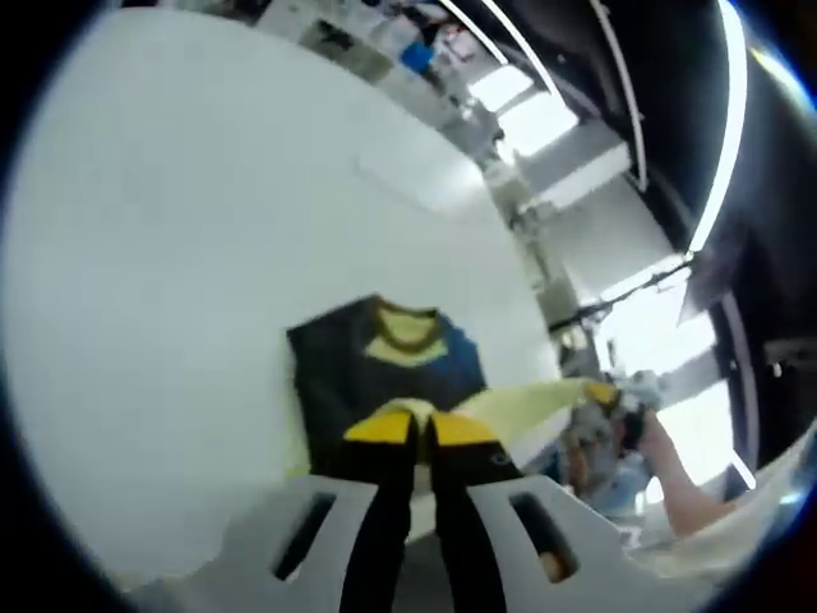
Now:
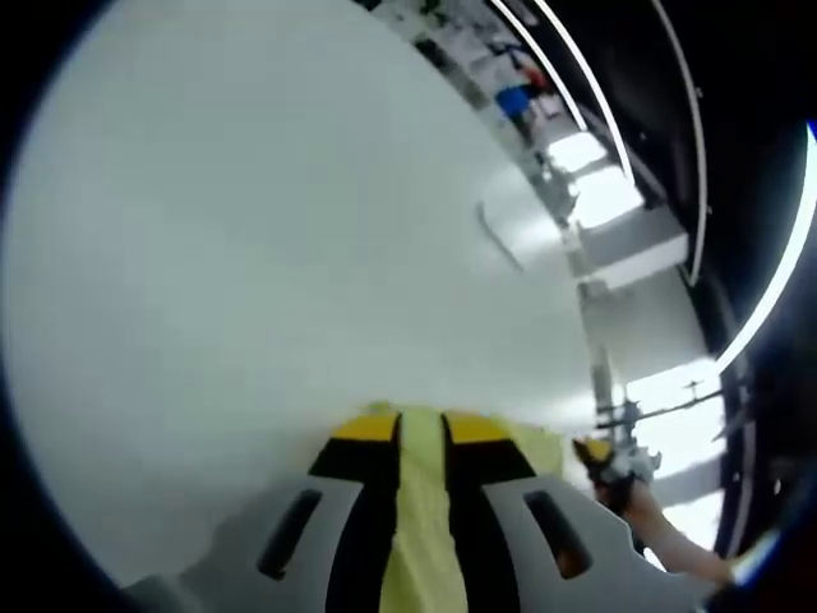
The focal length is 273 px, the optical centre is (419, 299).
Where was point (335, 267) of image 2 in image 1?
[249, 223]
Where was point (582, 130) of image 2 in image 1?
[504, 65]
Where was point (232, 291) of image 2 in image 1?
[201, 246]
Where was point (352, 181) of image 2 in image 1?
[253, 176]
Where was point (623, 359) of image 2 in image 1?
[585, 269]
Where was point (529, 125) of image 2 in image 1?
[437, 74]
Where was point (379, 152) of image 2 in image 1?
[268, 152]
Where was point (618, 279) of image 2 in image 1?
[565, 196]
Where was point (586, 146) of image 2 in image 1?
[511, 78]
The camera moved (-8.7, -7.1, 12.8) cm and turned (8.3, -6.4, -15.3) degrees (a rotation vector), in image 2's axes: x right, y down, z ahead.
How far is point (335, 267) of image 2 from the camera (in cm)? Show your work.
Match in image 1: (249, 223)
Lens distortion: too large to triangulate
Estimated depth ≈ 16.2 cm
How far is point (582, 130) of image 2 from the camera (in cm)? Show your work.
Match in image 1: (504, 65)
Lens distortion: too large to triangulate
Estimated depth ≈ 491.5 cm
